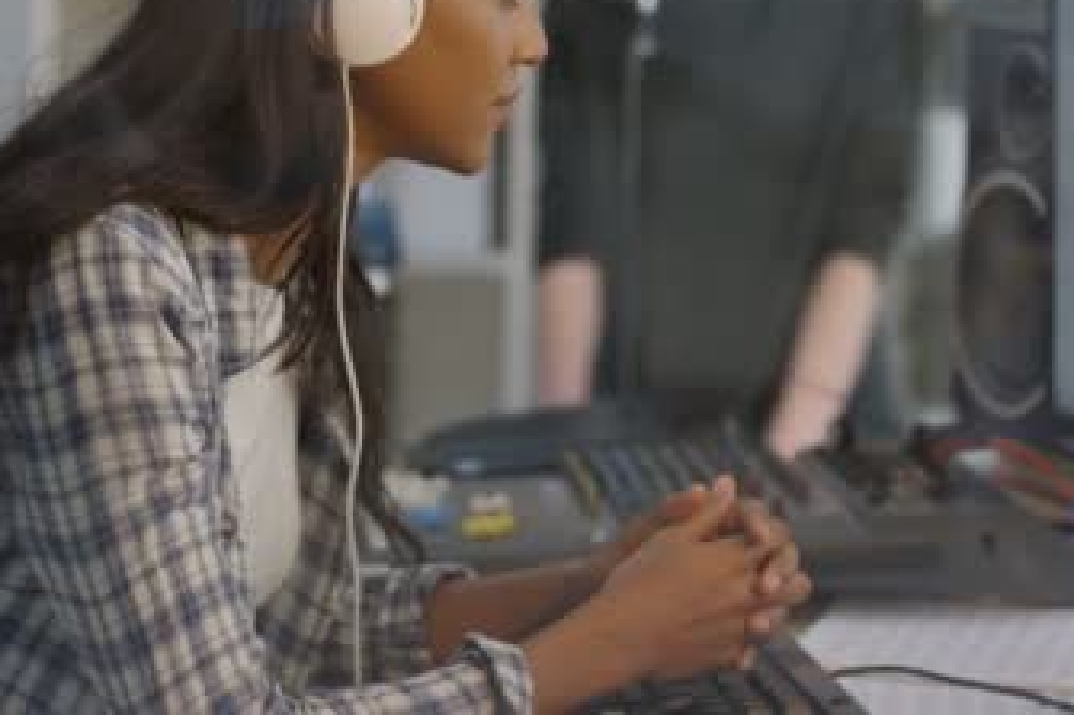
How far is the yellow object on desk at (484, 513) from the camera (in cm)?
147.9
